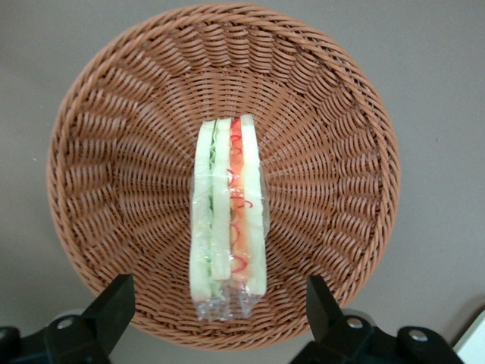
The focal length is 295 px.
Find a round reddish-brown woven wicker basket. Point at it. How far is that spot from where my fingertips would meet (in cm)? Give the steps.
Where the fingertips would meet: at (222, 280), depth ≈ 16.3 cm
Round reddish-brown woven wicker basket: at (113, 136), depth ≈ 27.4 cm
Ahead = object depth - fingertip depth = 27.4 - 16.3 = 11.1 cm
Right of the fingertips ≈ -11.0 cm
Down from the fingertips ≈ -9.8 cm
Straight-line distance = sqrt(ahead^2 + right^2 + down^2) = sqrt(11.1^2 + (-11.0)^2 + (-9.8)^2) = 18.4 cm
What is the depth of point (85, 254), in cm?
25.8
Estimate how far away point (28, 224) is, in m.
0.30
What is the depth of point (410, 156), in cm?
29.5
